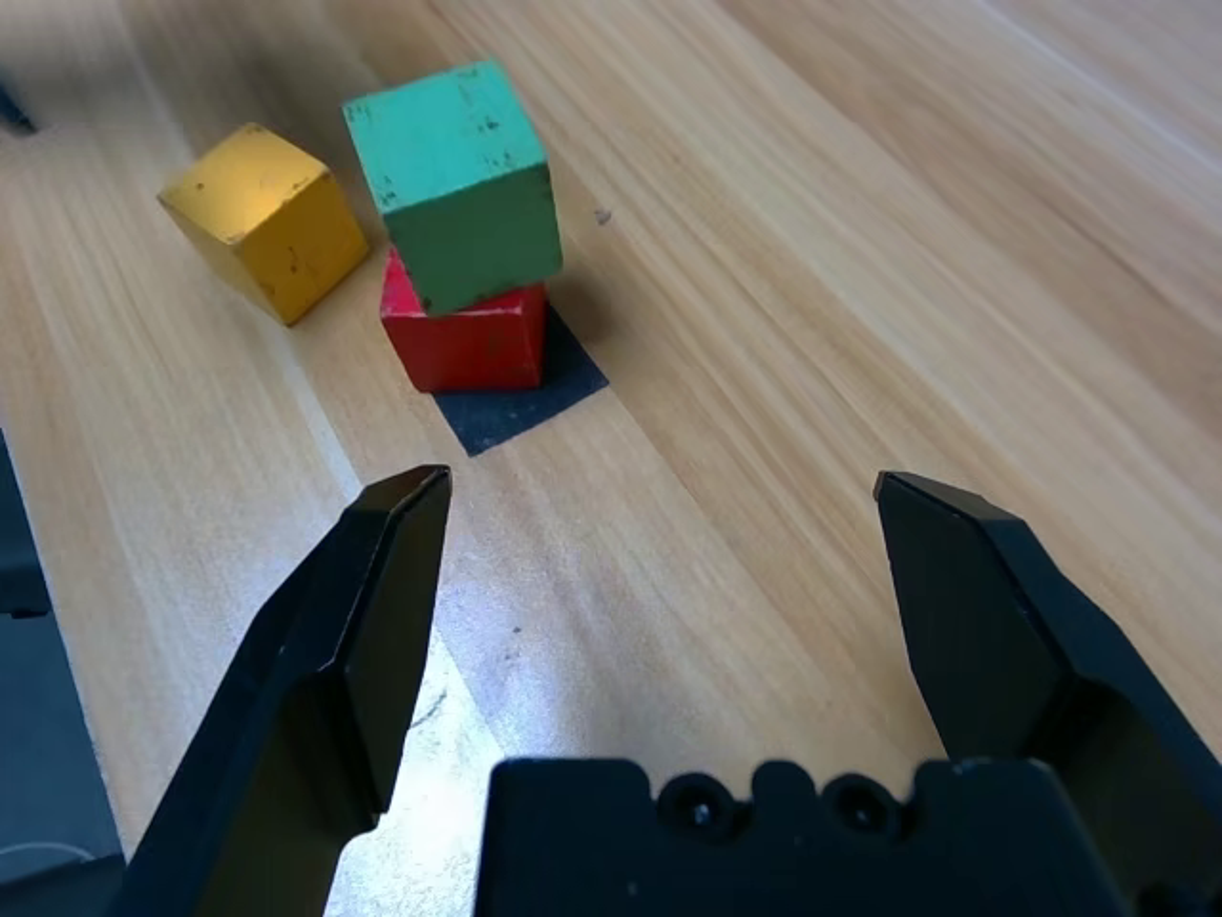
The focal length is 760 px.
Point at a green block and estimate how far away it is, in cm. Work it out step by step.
Location: (451, 153)
Opposite edges: (425, 79), (500, 292)
Span in the image = √((500 - 425)² + (292 - 79)²) = 226 px
Physical span ≈ 5.7 cm
Distance = focal length × physical span / span in the image = 760 × 5.7 / 226 = 19.2 cm
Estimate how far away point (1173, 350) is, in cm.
21.8
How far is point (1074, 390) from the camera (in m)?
0.22
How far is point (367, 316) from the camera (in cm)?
25.1
